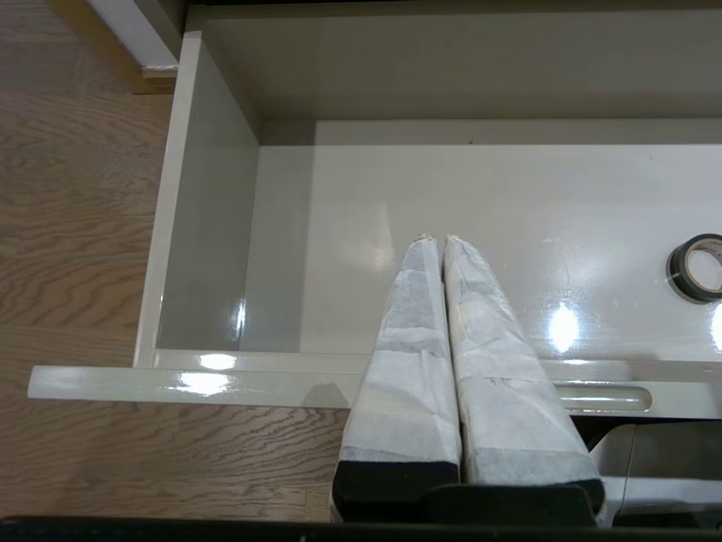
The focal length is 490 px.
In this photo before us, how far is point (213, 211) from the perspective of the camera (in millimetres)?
415

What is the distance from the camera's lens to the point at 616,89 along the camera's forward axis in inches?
18.24

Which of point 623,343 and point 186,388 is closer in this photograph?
point 186,388

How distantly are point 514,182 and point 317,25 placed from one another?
0.243 m

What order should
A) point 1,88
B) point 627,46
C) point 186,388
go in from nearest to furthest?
point 186,388 < point 627,46 < point 1,88

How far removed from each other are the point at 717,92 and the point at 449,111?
262 millimetres

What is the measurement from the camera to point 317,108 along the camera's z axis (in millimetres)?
534

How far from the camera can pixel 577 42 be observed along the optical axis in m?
0.411

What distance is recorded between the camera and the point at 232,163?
46.7 cm

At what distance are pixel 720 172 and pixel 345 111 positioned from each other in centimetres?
39.5

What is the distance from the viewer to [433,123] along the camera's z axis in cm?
53.6

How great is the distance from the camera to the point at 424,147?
529 millimetres

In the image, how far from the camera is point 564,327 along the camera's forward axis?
45.5cm

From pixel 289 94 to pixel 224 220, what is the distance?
16.3 centimetres

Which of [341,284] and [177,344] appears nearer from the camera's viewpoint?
[177,344]

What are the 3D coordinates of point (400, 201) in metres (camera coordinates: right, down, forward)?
(0.042, -0.073, 0.514)

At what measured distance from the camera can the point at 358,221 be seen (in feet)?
1.677

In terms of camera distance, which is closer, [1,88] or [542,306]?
[542,306]

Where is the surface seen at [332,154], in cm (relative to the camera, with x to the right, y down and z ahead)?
(-3.0, -12.7, 53.9)

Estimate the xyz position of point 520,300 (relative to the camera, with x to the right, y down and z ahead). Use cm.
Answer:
(15.7, 2.9, 46.7)

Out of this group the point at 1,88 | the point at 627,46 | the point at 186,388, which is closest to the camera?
the point at 186,388

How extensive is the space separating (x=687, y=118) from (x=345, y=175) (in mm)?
369

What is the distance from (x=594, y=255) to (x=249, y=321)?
1.136ft
